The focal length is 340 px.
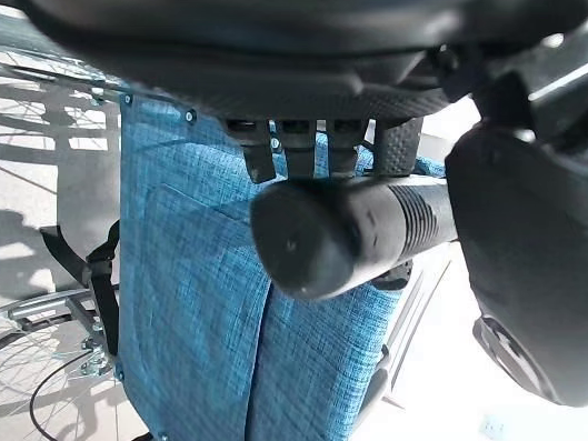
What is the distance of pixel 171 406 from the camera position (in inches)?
16.87

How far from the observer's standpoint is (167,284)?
0.395 m

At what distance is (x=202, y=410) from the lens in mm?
382

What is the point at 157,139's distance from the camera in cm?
38.9

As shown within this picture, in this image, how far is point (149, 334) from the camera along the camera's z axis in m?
0.444

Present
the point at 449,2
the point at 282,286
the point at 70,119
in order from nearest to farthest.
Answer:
the point at 449,2, the point at 282,286, the point at 70,119

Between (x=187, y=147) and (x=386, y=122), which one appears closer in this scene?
(x=386, y=122)

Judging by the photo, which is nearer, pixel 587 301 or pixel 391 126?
pixel 587 301

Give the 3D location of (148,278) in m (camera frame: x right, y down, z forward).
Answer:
(-0.174, 0.070, 0.428)

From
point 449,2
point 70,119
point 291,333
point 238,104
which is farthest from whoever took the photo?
point 70,119

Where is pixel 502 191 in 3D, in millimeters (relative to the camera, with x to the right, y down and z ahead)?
(36, -5, 55)

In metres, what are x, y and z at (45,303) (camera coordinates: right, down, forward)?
(-0.454, 0.154, 0.669)

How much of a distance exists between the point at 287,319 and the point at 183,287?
5.66 inches

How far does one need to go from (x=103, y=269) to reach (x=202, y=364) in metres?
0.329

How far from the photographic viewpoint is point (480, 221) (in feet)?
0.202

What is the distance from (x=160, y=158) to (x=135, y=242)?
125mm

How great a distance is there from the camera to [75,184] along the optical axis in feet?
2.140

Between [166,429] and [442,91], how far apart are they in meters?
0.524

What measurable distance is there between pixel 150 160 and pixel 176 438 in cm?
34.5

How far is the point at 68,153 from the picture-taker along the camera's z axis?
630mm

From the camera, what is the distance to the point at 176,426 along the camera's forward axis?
430 mm

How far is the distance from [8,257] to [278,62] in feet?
2.442

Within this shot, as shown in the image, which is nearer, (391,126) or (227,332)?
(391,126)
